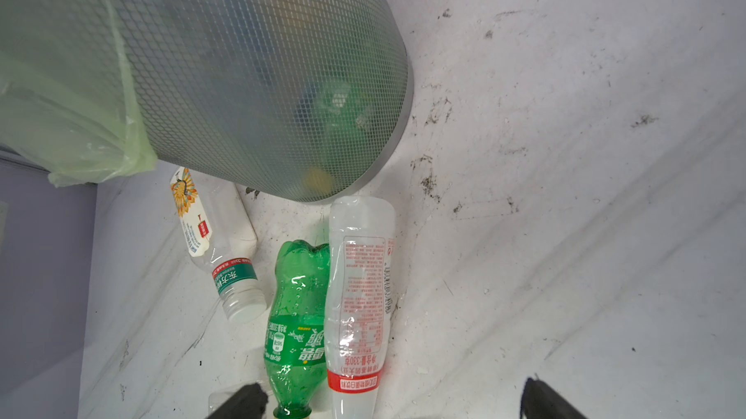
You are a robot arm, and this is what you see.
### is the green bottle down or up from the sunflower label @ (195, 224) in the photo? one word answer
Down.

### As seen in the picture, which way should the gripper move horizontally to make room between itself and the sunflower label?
Right.

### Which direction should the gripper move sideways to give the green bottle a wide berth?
Right.

